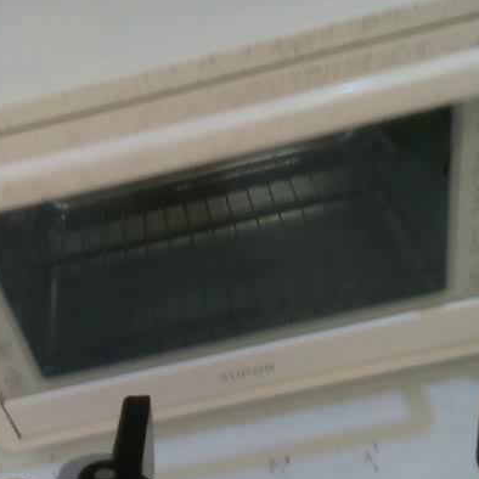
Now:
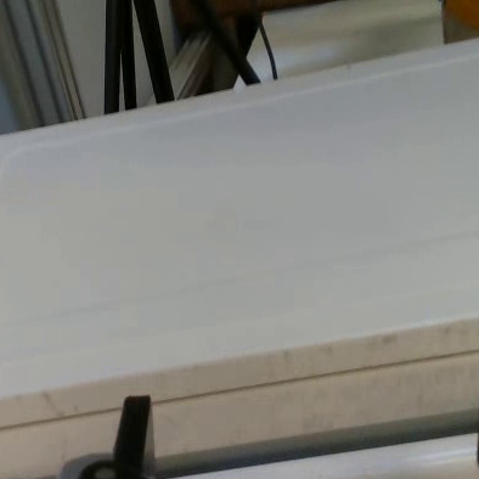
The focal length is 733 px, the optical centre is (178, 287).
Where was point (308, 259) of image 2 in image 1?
[174, 27]
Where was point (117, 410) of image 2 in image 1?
[39, 125]
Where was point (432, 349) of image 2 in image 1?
[246, 67]
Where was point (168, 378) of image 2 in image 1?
[71, 98]
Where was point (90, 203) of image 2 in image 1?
[21, 17]
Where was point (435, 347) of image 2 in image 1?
[248, 65]
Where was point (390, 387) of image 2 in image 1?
[223, 99]
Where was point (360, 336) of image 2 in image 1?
[198, 59]
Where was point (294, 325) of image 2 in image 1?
[157, 59]
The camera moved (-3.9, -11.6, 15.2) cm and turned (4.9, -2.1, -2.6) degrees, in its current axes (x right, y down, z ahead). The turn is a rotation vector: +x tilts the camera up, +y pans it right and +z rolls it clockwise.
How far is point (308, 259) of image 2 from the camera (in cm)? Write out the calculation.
Same point in image 1: (174, 27)
Lens distortion: small
Corrected for the turn = (174, 27) rotated by (-4.9, 2.1, 2.6) degrees = (211, 96)
Parallax in y = 96 - 259 = -163 px
Pixels from centre = 96 - 287 = -191 px
Depth = (focal length * move down - pixels from centre * move ahead) / parallax = (733 * (-11.6) - (-191) * 15.2) / (-163) = (-8502.8 - (-2903.2)) / (-163) = -5599.6 / (-163) = 34.4 cm
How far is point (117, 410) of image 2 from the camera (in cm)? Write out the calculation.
Same point in image 1: (39, 125)
Lens distortion: small
Corrected for the turn = (39, 125) rotated by (-4.9, 2.1, 2.6) degrees = (74, 185)
Parallax in y = 185 - 410 = -225 px
Pixels from centre = 185 - 287 = -102 px
Depth = (focal length * move down - pixels from centre * move ahead) / parallax = (733 * (-11.6) - (-102) * 15.2) / (-225) = (-8502.8 - (-1550.4)) / (-225) = -6952.4 / (-225) = 30.9 cm
